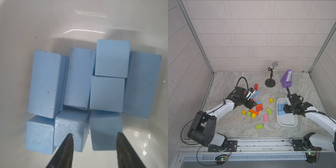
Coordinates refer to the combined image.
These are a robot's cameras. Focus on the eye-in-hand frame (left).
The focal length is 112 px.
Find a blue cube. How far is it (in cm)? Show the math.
Location: (106, 128)
Endpoints: (90, 130), (122, 130)
Span in the image = 122 - 90 = 32 px
True span ≈ 3.0 cm
Depth = focal length * true span / span in the image = 112 * 3.0 / 32 = 10.5 cm
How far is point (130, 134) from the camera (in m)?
0.133
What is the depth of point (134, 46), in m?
0.125
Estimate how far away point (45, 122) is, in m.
0.117
